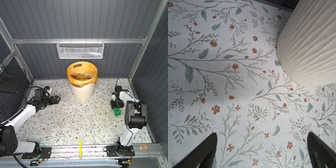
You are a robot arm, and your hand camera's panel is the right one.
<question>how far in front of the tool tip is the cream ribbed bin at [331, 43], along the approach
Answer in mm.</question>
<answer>108</answer>
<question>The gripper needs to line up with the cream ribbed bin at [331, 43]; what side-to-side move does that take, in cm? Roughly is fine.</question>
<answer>12 right</answer>
